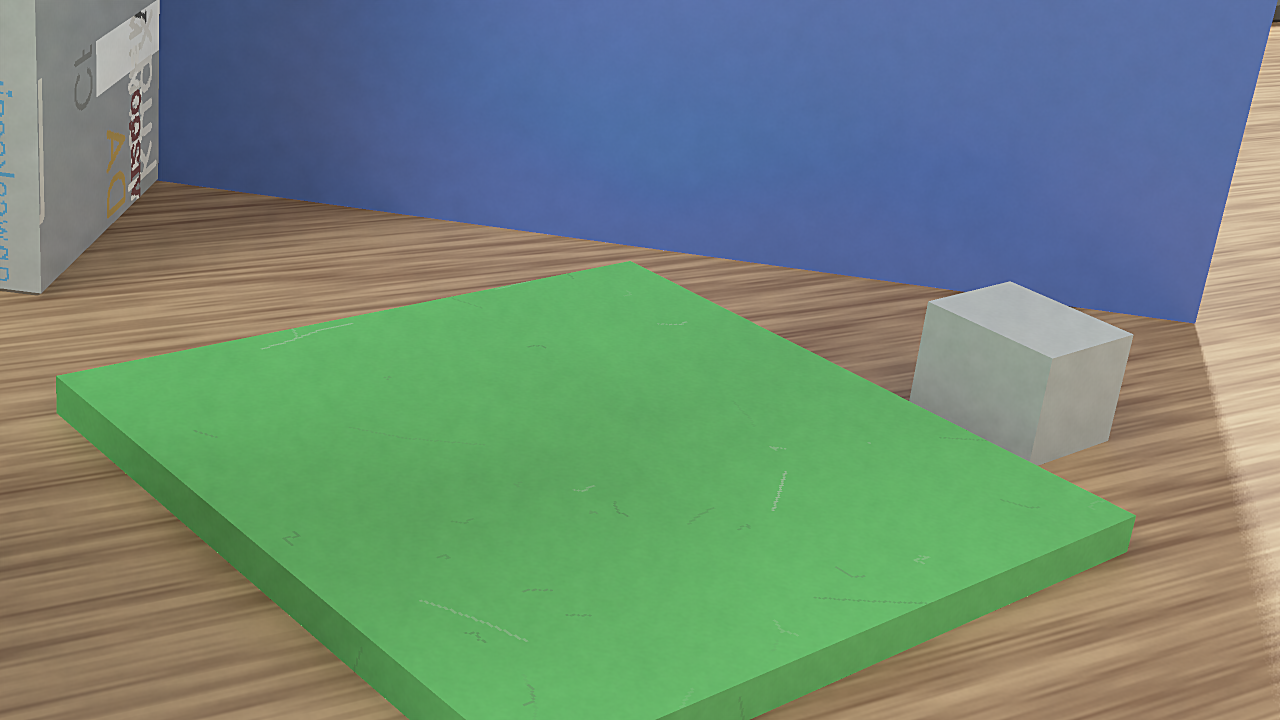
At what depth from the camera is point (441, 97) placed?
32.7 cm

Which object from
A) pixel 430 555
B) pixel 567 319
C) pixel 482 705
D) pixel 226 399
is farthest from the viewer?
pixel 567 319

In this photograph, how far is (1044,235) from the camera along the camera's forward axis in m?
0.327

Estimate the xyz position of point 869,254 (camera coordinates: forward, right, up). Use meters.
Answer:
(0.331, 0.042, 0.020)

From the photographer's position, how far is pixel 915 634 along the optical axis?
0.215m

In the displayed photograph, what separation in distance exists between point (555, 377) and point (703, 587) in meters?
0.060

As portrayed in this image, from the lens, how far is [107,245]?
0.306 metres

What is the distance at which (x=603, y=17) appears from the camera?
12.55 inches

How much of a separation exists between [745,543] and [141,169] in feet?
0.516

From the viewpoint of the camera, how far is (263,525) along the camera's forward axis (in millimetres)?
214

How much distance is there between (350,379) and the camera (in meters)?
0.254

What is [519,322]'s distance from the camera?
280 millimetres

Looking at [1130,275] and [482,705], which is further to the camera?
[1130,275]

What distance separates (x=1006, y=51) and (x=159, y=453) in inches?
6.55

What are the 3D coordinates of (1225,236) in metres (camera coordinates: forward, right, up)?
(0.384, 0.125, 0.026)

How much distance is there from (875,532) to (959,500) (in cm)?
1.7

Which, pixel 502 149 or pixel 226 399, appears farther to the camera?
pixel 502 149
